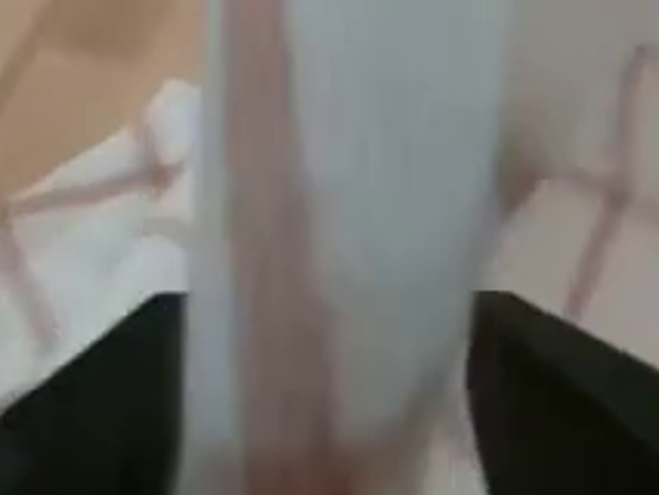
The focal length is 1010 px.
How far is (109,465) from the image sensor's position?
0.07m

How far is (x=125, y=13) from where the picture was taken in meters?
0.41

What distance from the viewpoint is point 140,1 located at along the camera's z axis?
417 millimetres

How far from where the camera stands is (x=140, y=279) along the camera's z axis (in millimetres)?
316

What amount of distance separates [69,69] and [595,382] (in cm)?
34.0

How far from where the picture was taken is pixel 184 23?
16.27 inches

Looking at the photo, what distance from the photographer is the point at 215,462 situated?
0.09m

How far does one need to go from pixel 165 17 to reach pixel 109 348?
0.35 meters

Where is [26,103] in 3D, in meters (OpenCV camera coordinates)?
(-0.118, -0.056, 0.376)

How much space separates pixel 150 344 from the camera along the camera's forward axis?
0.289 feet

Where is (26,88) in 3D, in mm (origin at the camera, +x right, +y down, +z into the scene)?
(-120, -63, 381)

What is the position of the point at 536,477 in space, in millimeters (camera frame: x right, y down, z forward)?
(17, 19, 89)

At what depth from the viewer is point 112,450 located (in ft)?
0.23

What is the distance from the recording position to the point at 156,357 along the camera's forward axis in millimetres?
86
